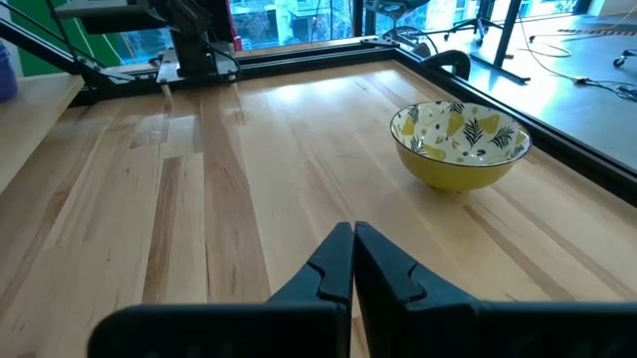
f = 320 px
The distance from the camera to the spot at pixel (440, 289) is 62 mm.
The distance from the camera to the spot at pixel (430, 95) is 487 mm.
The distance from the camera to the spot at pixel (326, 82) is 543 mm.
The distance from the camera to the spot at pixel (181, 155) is 376 mm.
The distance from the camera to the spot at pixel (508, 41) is 2917 mm.
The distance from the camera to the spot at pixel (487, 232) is 268 mm.
